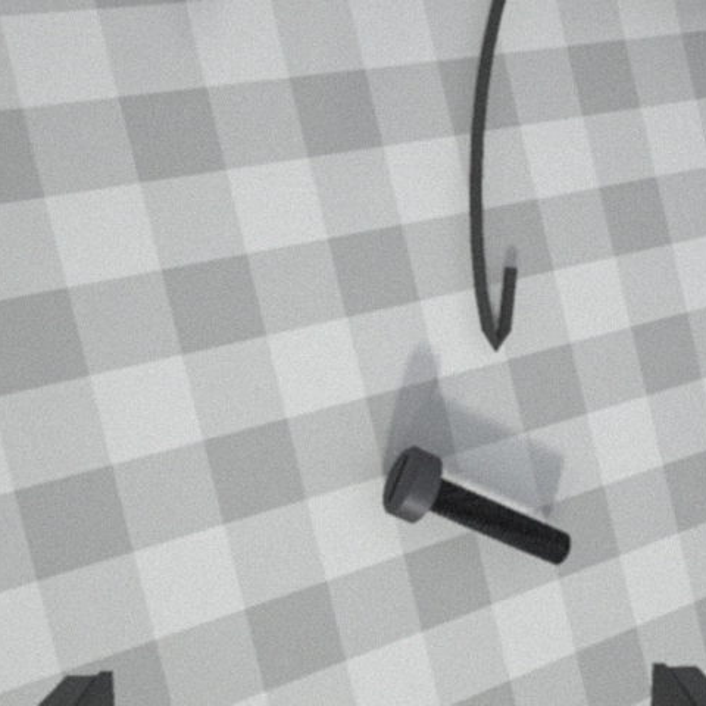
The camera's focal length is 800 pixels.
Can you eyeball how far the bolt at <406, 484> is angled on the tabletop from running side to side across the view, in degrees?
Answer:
24°
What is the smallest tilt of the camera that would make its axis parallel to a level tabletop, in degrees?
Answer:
74°
